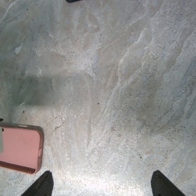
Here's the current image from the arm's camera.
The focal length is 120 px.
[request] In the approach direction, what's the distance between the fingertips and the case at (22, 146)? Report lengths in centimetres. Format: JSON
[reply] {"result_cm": 12.2}
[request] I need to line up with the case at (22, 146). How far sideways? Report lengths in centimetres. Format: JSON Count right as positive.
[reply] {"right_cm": -15.2}
